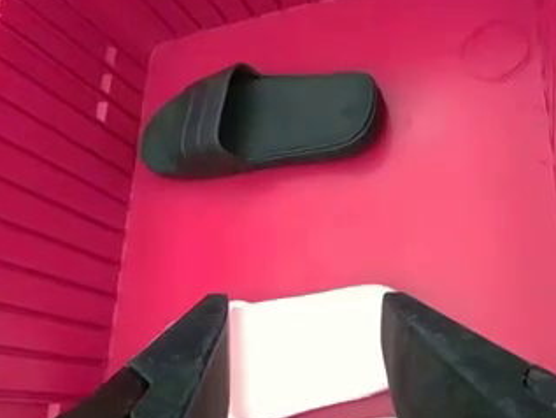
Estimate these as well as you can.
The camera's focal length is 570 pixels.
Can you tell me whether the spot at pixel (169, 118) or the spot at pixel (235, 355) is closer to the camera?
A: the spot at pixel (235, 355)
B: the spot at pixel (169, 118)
A: the spot at pixel (235, 355)
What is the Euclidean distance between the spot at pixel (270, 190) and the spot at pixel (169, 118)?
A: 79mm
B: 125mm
B: 125mm
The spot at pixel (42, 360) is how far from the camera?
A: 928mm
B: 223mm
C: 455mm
C: 455mm
